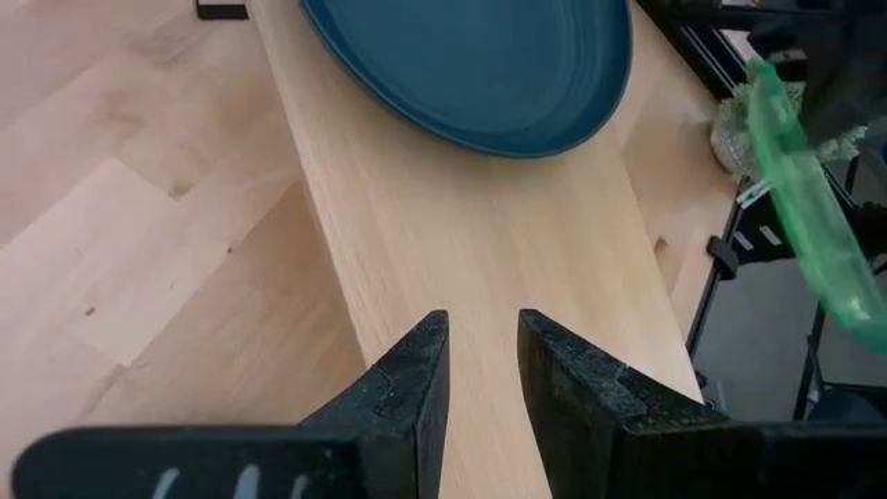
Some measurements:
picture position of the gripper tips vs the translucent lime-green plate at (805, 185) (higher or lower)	lower
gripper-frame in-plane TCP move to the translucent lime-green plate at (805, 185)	20 centimeters right, 0 centimeters up
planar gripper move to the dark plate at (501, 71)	2 centimeters right, 6 centimeters up
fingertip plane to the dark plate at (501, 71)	15 centimeters
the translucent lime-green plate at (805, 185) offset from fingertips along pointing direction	17 centimeters
